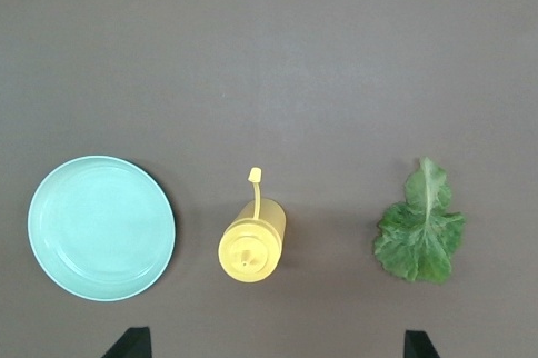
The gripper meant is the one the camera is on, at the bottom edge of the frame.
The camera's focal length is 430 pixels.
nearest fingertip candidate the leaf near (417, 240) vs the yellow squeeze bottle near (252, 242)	the yellow squeeze bottle
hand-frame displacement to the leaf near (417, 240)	right: 0.158 m, down: 0.064 m and forward: 0.409 m
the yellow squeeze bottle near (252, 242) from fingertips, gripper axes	left: 0.044 m, down: 0.028 m and forward: 0.261 m
